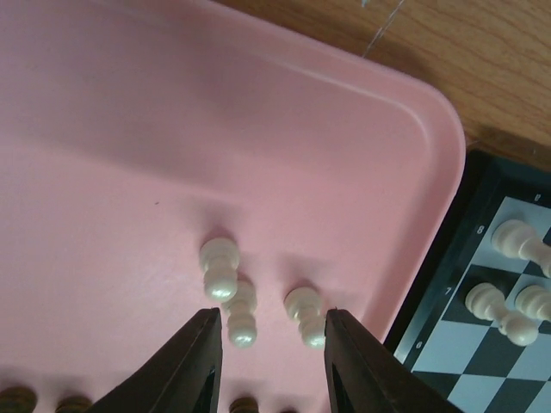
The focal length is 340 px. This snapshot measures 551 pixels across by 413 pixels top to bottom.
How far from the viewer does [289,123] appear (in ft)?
0.409

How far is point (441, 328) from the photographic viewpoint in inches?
6.36

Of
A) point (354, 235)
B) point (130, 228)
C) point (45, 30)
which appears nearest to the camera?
point (45, 30)

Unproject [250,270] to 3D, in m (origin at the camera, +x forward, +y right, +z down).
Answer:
(0.144, -0.009, 0.027)

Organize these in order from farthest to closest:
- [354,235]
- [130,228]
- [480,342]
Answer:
1. [480,342]
2. [354,235]
3. [130,228]

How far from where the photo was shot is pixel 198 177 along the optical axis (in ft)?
0.410

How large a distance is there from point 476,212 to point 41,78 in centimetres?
16.8

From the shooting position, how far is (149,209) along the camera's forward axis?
0.413 feet

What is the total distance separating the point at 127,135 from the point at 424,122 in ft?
0.366

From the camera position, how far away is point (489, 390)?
188mm

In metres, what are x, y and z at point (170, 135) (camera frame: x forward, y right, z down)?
(0.118, -0.036, -0.026)

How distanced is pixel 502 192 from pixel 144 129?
143mm

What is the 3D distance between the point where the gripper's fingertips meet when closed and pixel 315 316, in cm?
4.7

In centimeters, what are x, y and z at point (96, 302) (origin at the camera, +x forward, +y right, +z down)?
(13.5, -7.1, 3.8)

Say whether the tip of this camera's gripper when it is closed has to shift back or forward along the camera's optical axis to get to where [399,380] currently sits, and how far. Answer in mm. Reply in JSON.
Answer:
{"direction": "back", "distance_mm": 39}

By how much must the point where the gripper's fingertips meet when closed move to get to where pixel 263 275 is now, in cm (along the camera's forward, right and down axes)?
(5.1, -0.5, -0.5)

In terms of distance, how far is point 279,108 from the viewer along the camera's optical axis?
0.122 metres

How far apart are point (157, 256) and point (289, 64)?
0.088 m

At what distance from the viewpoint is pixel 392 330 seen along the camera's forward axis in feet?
0.537

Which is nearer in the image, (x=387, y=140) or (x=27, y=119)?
(x=27, y=119)

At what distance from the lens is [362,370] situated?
61 millimetres

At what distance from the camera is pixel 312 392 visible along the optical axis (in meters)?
0.178

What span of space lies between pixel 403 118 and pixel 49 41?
124 mm

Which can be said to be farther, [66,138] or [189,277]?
[189,277]

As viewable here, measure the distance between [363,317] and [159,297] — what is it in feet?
0.315

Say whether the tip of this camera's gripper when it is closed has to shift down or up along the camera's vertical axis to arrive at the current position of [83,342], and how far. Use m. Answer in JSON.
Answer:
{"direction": "down", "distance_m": 0.022}
